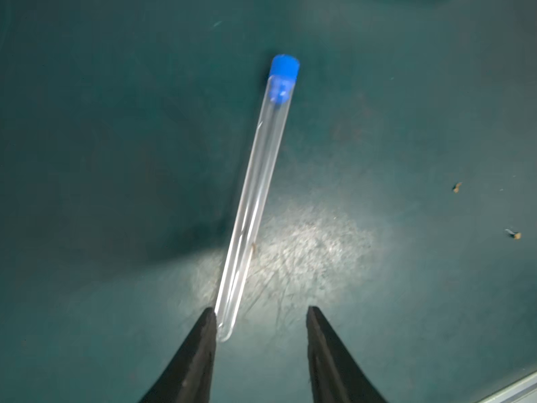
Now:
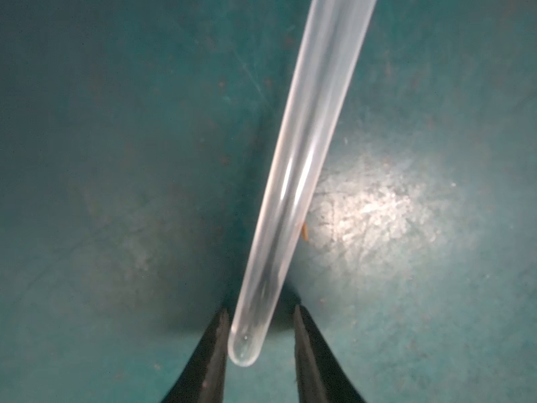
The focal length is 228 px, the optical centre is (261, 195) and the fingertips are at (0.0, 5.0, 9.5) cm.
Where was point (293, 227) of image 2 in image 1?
[249, 245]
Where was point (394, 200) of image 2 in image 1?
[307, 228]
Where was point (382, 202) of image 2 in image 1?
[301, 229]
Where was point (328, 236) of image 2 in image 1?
[275, 251]
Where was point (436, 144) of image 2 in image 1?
[323, 198]
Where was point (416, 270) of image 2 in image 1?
[325, 267]
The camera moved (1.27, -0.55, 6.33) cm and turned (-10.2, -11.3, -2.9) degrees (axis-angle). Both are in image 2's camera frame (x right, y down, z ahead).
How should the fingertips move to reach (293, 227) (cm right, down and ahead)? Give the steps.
Same point in image 1: (249, 245)
Lens distortion: small, but non-square pixels can throw off triangulation
Estimated depth ≈ 7.6 cm
Right of the camera = (x - centre x) * depth / focal length = (293 - 261) * 7.6 / 228 = 1.1 cm
Down from the camera = (y - centre y) * depth / focal length = (227 - 195) * 7.6 / 228 = 1.1 cm
From the fingertips = (right, down, depth) - fingertips = (1.1, 1.1, 7.6) - (0.0, 5.0, 9.5) = (1.1, -3.9, -1.9) cm
Would closing now pinch that exact spot? no
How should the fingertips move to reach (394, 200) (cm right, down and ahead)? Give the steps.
Same point in image 1: (307, 228)
Lens distortion: small
Without the rotation = (307, 228) rotated by (10.2, 11.3, 2.9) degrees = (355, 191)
Parallax in x = 355 - 394 = -39 px
Pixels from centre = 355 - 261 = 94 px
Depth = (focal length * move right - pixels from centre * move ahead) / parallax = (228 * 1.27 - 94 * 6.33) / (-39) = (289.56 - 595.02) / (-39) = -305.46 / (-39) = 7.8 cm
Right of the camera = (x - centre x) * depth / focal length = (394 - 261) * 7.8 / 228 = 4.5 cm
Down from the camera = (y - centre y) * depth / focal length = (200 - 195) * 7.8 / 228 = 0.2 cm
From the fingertips = (right, down, depth) - fingertips = (4.5, 0.2, 7.8) - (0.0, 5.0, 9.5) = (4.5, -4.8, -1.7) cm
Would closing now pinch that exact spot? no
